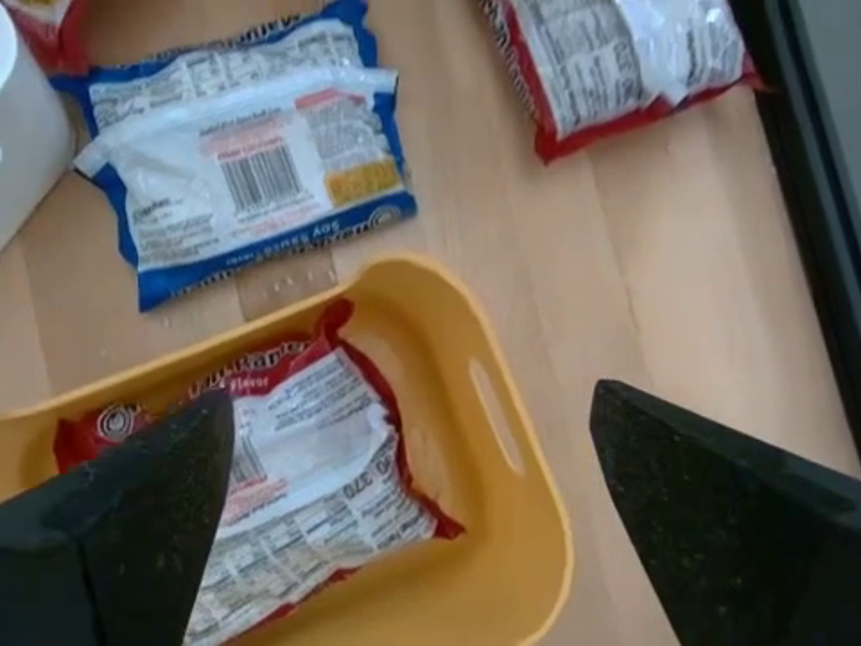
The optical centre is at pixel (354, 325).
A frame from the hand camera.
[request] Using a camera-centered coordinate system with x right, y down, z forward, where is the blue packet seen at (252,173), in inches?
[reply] [-1.7, -2.5, 9.8]
